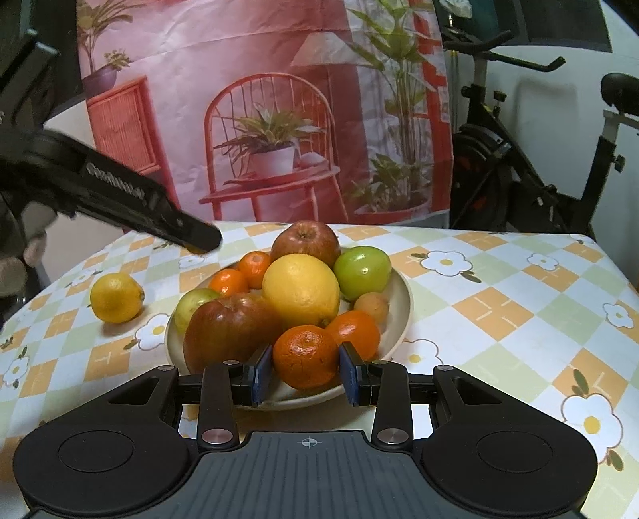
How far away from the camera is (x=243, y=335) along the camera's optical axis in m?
0.162

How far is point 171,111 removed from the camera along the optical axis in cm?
69.1

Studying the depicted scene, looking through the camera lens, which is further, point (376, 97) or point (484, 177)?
point (484, 177)

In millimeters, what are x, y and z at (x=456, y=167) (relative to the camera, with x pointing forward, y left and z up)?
(1097, -642, 477)

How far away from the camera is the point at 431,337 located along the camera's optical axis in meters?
0.204

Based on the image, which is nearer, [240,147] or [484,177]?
[240,147]

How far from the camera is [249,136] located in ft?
2.629

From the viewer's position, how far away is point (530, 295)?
0.709 ft

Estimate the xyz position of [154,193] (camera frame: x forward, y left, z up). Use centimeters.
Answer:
(13.2, 7.7, 4.3)

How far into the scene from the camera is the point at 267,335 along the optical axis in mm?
170

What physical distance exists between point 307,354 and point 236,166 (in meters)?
0.827

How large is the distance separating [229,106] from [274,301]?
77.2 centimetres

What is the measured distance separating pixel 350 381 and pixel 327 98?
3.059 ft

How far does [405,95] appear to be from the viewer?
0.865 m

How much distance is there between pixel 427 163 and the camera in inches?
39.77

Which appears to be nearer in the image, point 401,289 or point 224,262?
point 401,289

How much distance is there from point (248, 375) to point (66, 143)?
0.127 meters

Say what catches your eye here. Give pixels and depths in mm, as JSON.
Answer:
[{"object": "lemon", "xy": [116, 298], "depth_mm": 258}, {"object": "orange mandarin", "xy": [305, 356], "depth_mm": 128}, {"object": "checked flowered tablecloth", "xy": [499, 311], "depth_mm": 209}, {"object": "printed backdrop", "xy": [279, 119], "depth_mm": 803}, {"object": "yellow citrus", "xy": [302, 289], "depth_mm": 196}]
